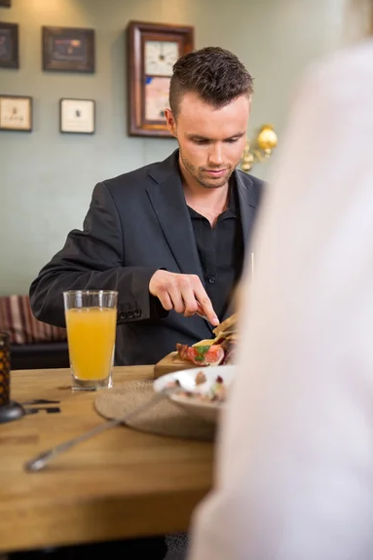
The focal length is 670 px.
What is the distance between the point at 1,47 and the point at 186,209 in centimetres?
273

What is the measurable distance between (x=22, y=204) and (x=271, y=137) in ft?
5.99

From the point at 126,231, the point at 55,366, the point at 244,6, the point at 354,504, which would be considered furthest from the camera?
the point at 244,6

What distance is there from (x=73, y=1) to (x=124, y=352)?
3.19m

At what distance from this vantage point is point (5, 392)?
109cm

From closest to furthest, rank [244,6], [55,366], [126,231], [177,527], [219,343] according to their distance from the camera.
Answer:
[177,527] < [219,343] < [126,231] < [55,366] < [244,6]

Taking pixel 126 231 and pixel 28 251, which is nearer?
pixel 126 231

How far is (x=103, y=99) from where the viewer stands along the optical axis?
15.2 feet

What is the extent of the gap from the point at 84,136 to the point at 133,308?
3.06 metres

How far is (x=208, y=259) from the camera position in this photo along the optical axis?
2.41m

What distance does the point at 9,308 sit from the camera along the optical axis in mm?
4399

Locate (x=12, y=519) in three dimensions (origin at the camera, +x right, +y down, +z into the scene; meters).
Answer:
(-0.18, 0.25, 0.72)

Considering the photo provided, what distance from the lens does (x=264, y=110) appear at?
4929mm

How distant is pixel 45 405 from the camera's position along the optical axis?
116 centimetres

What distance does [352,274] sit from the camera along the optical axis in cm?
47

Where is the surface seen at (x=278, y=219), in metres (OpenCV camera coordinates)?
(0.07, -0.05, 0.50)

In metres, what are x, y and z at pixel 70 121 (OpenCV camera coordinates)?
(-0.78, -1.07, 4.55)

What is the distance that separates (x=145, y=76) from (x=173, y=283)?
10.8 ft

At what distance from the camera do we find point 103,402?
45.1 inches

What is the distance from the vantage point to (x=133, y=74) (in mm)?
4582

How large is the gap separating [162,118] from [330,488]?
14.4 feet

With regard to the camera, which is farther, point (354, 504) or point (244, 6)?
point (244, 6)
